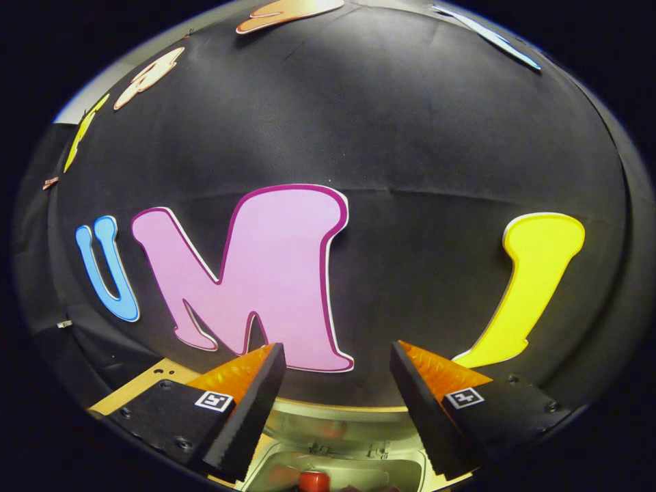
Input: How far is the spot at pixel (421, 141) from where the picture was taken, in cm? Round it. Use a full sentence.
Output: Looking through the camera, the spot at pixel (421, 141) is about 17 cm away.
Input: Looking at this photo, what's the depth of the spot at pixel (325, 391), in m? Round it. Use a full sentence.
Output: Relative to the camera, the spot at pixel (325, 391) sits at a depth of 0.32 m.
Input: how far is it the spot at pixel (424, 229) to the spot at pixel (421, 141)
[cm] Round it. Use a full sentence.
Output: The distance of the spot at pixel (424, 229) from the spot at pixel (421, 141) is about 10 cm.
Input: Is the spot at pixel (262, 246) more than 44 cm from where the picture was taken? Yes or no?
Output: no
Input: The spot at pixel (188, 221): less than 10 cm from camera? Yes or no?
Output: no
